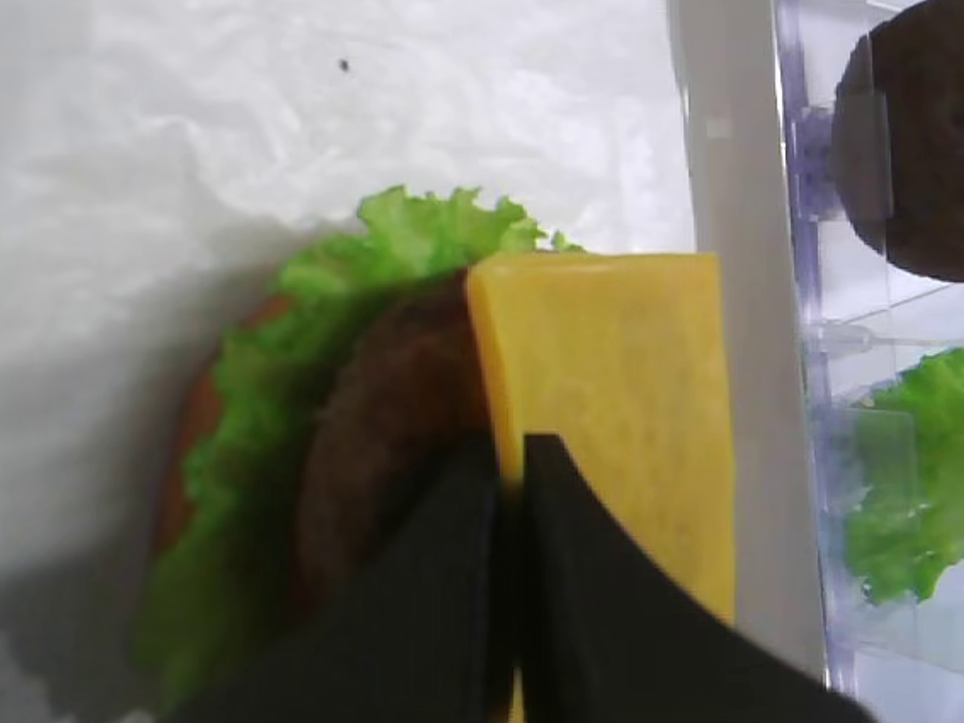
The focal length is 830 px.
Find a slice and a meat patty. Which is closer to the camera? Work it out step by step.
Slice: pixel (616, 375), depth ≈ 14.6 cm
Meat patty: pixel (378, 444), depth ≈ 11.6 cm
Comparison: 11.6 < 14.6
Closer to the camera: meat patty
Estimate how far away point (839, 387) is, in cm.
28.3
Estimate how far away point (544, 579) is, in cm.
8.1
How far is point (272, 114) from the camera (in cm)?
15.2
